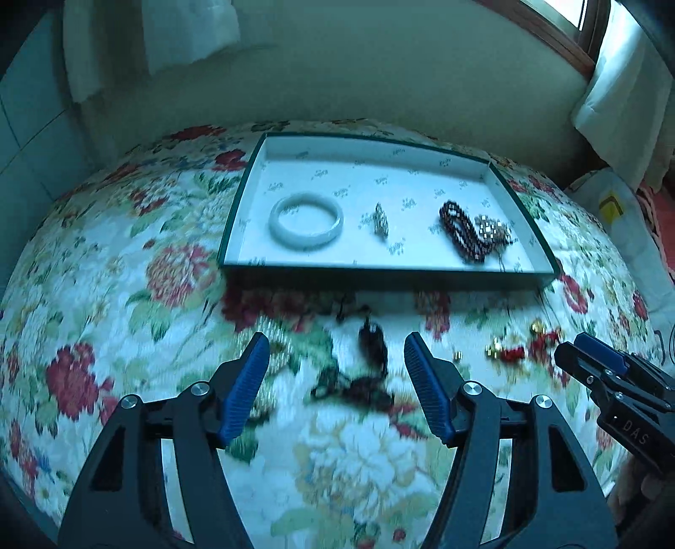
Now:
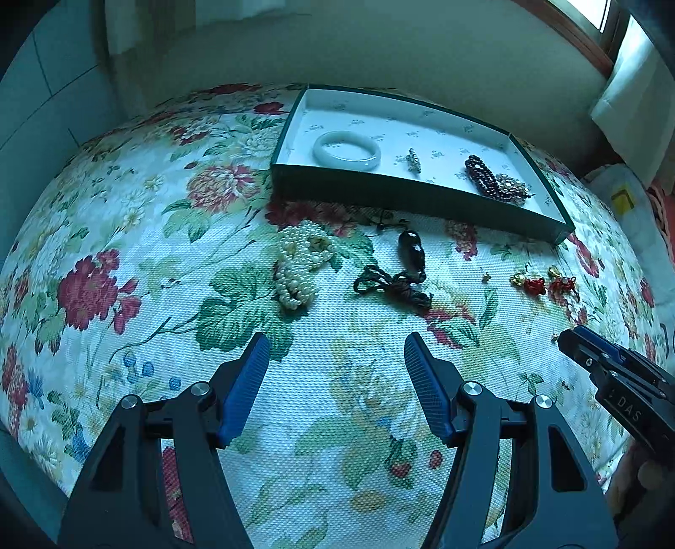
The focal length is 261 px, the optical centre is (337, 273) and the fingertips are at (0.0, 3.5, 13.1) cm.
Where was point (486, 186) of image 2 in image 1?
[463, 240]
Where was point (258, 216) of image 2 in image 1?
[214, 313]
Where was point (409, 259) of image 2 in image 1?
[370, 355]
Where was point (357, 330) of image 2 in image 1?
[318, 433]
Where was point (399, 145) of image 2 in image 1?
[365, 200]
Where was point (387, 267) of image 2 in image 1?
[347, 365]
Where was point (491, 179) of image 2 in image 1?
[468, 228]
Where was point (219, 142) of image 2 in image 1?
[176, 213]
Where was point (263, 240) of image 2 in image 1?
[221, 342]
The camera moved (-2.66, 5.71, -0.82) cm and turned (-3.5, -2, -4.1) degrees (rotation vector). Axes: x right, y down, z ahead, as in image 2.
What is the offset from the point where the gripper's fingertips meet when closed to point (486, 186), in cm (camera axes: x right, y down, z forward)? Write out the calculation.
Match in image 1: (463, 240)
Lens distortion: too large to triangulate
Estimated depth ≈ 24.4 cm
Right of the camera ≈ 16.6 cm
Down from the camera ≈ -9.6 cm
From the fingertips = (right, down, depth) − fingertips = (16.6, -9.6, 24.4) − (0.0, 3.5, 13.1) = (16.6, -13.1, 11.3) cm
Between the fingers? no
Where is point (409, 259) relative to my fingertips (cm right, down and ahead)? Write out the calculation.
Match in image 1: (370, 355)
Lens distortion: small
With the camera's turn undone = (370, 355) rotated by (3.5, 2, 4.1) degrees = (373, 341)
Disparity in y = 341 − 259 = 82 px
Pixels from centre = 341 − 273 = 68 px
Depth = (focal length × move down − pixels from centre × move ahead) ÷ disparity = (261 × 5.71 − 68 × (-0.82)) ÷ 82 = (1490.31 − (-55.76)) ÷ 82 = 1546.07 ÷ 82 = 18.9 cm
Right of the camera ≈ 5.4 cm
Down from the camera ≈ -1.0 cm
From the fingertips = (right, down, depth) − fingertips = (5.4, -1.0, 18.9) − (0.0, 3.5, 13.1) = (5.4, -4.5, 5.8) cm
Between the fingers? no
